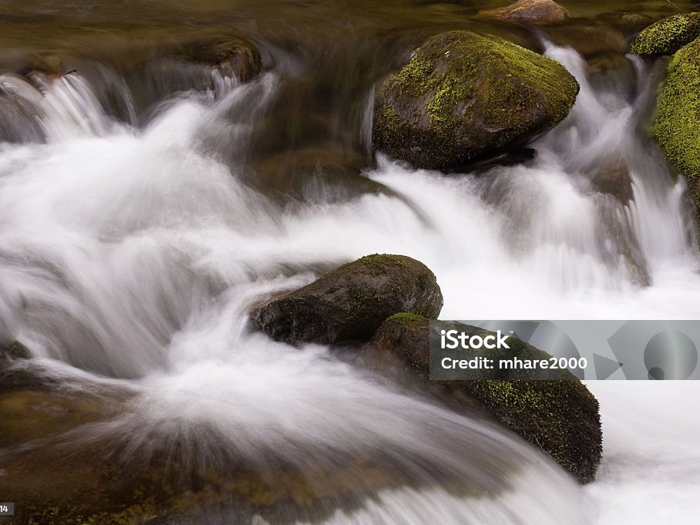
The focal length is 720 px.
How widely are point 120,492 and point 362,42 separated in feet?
19.2

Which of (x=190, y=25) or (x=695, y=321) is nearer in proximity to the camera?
(x=695, y=321)

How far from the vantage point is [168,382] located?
4.28 meters

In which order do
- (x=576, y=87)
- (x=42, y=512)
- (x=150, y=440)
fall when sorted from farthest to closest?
(x=576, y=87)
(x=150, y=440)
(x=42, y=512)

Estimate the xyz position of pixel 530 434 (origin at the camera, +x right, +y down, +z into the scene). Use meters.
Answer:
(0.95, 0.91, 3.79)

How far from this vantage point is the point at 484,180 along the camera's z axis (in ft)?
21.5

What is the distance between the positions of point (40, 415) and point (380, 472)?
1.72 metres

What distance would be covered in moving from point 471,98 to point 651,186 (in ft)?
6.20

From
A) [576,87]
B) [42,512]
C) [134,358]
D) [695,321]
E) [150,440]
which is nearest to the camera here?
[42,512]

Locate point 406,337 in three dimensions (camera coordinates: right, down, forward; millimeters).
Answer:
(323, 427, 4093)

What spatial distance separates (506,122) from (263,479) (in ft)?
13.3

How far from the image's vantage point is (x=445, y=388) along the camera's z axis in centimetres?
394

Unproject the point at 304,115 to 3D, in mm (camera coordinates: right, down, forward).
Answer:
(-439, -1434, 6990)

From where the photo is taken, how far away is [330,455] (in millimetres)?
3534

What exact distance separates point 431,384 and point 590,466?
0.93 metres

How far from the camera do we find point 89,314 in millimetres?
4709

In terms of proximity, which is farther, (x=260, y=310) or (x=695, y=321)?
(x=695, y=321)

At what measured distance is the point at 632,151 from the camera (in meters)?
6.89

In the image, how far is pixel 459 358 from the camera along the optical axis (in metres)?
3.91

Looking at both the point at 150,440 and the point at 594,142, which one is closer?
the point at 150,440

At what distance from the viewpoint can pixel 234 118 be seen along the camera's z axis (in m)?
6.84

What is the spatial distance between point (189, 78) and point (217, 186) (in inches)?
59.2

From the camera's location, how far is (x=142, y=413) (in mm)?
3765
